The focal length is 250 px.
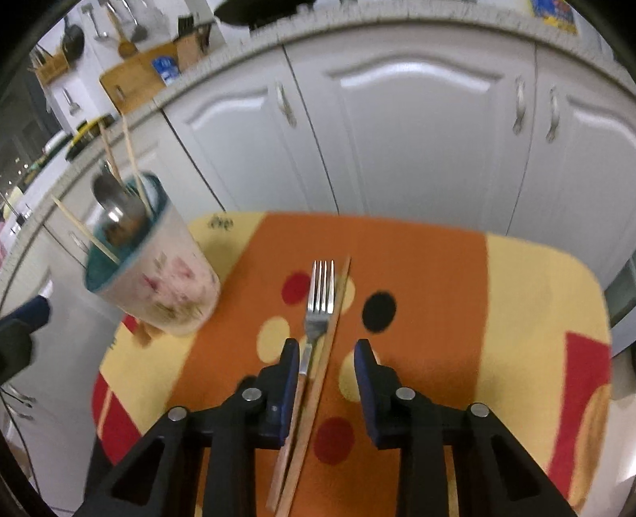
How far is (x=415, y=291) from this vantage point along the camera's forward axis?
19.2 centimetres

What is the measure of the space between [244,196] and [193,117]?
316 millimetres

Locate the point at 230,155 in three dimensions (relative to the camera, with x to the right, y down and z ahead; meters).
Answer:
(-0.248, -0.298, 0.635)

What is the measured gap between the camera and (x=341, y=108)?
42.4 cm

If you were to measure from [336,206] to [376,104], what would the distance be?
12.15 inches

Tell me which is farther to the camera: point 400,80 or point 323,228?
point 400,80

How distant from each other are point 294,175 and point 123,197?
0.515 m

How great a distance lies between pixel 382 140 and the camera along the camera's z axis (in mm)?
447

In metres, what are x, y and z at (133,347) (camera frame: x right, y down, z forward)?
(-0.242, 0.109, 0.243)

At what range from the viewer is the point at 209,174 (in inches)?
28.84

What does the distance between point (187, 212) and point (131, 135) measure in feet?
1.080

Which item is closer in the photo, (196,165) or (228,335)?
(228,335)

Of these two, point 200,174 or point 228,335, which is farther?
point 200,174

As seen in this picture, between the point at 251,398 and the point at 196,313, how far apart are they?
181mm

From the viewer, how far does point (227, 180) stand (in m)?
0.732

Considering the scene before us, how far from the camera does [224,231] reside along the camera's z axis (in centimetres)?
32.8

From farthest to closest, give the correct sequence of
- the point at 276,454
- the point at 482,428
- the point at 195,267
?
the point at 195,267, the point at 276,454, the point at 482,428

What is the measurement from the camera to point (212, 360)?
8.01 inches

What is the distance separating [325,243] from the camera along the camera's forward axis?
25.6cm

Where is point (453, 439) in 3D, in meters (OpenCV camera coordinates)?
(0.044, 0.057, 0.055)

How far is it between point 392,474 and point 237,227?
0.323 meters

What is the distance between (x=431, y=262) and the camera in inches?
8.08

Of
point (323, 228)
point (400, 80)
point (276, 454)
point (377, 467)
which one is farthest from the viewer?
point (400, 80)
